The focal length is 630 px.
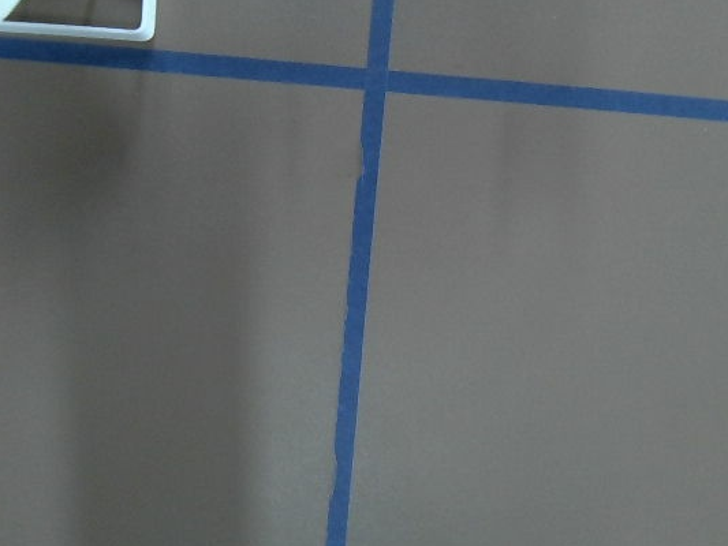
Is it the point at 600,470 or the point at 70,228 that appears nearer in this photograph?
the point at 70,228

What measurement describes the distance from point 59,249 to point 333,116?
14.3cm

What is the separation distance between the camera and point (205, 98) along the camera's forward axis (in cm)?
28.9

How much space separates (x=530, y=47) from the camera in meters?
0.290

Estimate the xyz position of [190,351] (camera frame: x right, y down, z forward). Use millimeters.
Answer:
(-83, 38, 305)

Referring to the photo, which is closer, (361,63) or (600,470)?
(361,63)

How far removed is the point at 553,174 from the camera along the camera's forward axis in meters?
0.299

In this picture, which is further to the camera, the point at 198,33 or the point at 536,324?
the point at 536,324

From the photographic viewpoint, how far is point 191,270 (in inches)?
11.80

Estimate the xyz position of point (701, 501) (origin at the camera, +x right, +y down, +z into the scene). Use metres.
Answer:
(0.170, 0.116, 0.323)

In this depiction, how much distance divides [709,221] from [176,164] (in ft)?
0.837

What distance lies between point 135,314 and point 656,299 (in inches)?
9.88

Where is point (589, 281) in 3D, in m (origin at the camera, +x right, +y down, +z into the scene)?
(0.109, 0.004, 0.306)

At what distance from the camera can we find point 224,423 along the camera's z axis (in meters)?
0.310

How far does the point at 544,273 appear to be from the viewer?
0.305 metres

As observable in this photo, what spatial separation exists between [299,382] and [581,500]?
6.03 inches

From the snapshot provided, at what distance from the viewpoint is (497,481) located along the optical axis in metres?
0.318

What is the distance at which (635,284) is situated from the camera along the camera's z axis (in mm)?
307

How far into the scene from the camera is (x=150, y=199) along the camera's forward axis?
11.60 inches

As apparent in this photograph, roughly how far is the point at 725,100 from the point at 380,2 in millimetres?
169

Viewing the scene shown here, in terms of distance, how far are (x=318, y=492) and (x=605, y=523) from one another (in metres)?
0.145
